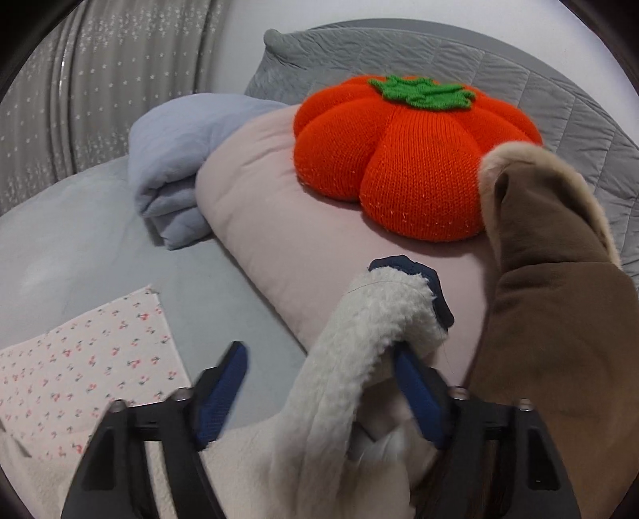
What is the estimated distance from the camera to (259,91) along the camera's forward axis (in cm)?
89.8

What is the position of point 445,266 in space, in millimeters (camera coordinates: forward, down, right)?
(187, -12, 104)

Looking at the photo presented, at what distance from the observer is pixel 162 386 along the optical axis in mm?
216

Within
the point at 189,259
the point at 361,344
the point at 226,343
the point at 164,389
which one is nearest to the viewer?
the point at 361,344

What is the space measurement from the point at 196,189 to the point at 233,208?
14.3 centimetres

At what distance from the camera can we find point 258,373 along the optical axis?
26.3 cm

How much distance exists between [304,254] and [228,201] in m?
0.169

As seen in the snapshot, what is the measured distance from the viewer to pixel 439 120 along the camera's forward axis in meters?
0.188

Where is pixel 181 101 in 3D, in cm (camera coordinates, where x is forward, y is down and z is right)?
(59.8, -64.1, -49.9)

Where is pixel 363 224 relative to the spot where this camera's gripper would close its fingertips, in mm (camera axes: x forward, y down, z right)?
(97, -90, 39)

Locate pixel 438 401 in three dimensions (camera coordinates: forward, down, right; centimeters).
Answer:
(6.8, 4.0, 3.9)

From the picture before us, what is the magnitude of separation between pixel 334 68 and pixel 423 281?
937mm

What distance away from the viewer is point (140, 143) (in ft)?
1.423

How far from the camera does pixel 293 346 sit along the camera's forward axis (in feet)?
0.984

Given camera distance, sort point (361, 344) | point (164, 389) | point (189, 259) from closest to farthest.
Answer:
point (361, 344)
point (164, 389)
point (189, 259)

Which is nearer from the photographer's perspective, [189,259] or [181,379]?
[181,379]

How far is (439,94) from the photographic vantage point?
213mm

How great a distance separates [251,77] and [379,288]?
160.9cm

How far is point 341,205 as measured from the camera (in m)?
0.245

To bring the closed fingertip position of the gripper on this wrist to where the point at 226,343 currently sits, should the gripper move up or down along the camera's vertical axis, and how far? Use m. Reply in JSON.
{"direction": "down", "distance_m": 0.041}

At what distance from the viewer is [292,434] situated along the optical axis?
0.090m

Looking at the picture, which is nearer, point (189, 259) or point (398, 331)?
point (398, 331)

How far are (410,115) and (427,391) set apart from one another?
0.816ft

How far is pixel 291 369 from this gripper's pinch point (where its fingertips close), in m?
0.165

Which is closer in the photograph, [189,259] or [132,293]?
[132,293]

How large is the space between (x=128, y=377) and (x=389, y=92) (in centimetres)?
45.1

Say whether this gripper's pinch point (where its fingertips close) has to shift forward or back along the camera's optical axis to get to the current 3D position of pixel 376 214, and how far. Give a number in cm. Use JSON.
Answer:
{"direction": "forward", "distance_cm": 8.6}
